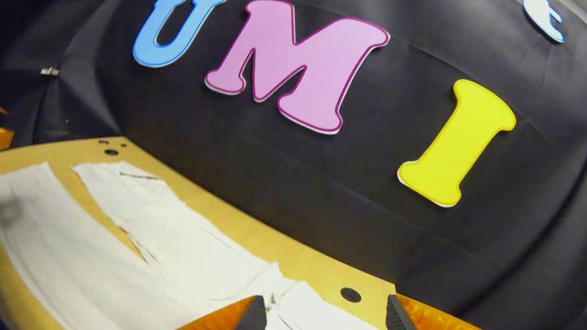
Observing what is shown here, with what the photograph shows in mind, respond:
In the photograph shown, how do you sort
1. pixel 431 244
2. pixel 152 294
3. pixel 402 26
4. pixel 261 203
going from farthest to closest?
pixel 261 203 → pixel 431 244 → pixel 402 26 → pixel 152 294

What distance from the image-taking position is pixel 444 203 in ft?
1.489

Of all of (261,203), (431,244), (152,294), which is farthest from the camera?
(261,203)

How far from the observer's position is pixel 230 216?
63.4 centimetres

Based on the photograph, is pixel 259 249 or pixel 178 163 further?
pixel 178 163

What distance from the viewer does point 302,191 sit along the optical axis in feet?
1.856

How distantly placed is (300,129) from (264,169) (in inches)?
5.72

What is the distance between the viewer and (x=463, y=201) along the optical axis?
1.435 feet

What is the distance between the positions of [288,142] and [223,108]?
189 mm

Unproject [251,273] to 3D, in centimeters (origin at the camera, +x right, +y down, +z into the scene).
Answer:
(-9.0, 23.9, 43.6)

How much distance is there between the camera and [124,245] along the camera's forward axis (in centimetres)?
35.1

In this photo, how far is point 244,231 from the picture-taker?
1.953ft

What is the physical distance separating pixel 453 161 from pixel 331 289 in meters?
0.422

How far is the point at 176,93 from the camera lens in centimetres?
58.9

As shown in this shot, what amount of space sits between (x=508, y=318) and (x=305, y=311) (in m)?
0.526

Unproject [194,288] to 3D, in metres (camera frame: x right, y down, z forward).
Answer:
(-0.175, 0.224, 0.334)

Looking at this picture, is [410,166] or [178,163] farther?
[178,163]

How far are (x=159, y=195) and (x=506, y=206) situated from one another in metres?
0.864

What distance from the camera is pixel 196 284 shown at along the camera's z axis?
34.5 cm

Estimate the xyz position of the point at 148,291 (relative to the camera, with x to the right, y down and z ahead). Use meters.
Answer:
(-0.240, 0.211, 0.284)

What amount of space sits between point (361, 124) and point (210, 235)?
1.377 ft

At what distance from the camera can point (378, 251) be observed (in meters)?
0.552

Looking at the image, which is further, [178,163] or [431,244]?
[178,163]
